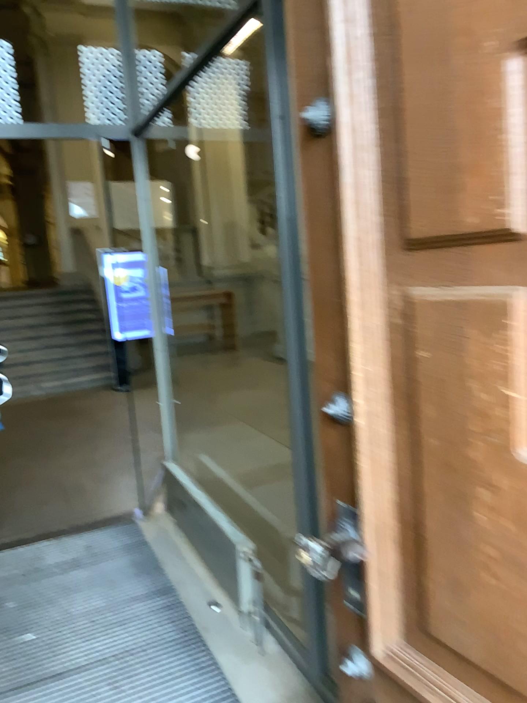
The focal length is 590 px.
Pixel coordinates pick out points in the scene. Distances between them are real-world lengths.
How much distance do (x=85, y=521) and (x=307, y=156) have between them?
318 cm

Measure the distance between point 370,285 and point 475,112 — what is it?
0.32 metres

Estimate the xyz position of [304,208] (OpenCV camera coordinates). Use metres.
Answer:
(0.08, -0.28, 1.15)

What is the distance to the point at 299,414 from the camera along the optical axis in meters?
1.93

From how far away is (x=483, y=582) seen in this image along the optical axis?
0.86 metres

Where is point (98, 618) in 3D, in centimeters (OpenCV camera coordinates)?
(-74, 120, 262)

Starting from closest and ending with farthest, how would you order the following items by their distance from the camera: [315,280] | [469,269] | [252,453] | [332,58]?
[469,269], [332,58], [315,280], [252,453]

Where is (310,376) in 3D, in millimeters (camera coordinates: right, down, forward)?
(131, 77, 1685)

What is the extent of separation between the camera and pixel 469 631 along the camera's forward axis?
902mm

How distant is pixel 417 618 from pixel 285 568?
1.58 m

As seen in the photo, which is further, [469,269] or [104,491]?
[104,491]

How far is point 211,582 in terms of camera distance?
2.78 m

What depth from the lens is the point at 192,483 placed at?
3.14 meters

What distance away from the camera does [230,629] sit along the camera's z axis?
2.45 m

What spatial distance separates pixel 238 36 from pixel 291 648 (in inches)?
88.2

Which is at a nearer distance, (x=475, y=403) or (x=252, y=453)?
(x=475, y=403)

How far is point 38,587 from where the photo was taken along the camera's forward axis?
2.93 m

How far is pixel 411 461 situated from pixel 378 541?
192 millimetres

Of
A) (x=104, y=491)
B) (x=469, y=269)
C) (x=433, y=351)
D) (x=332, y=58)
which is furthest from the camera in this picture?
(x=104, y=491)

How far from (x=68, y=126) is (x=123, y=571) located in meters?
2.45

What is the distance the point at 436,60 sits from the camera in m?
0.80

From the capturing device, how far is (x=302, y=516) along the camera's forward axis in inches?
75.9

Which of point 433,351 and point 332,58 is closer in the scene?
point 433,351
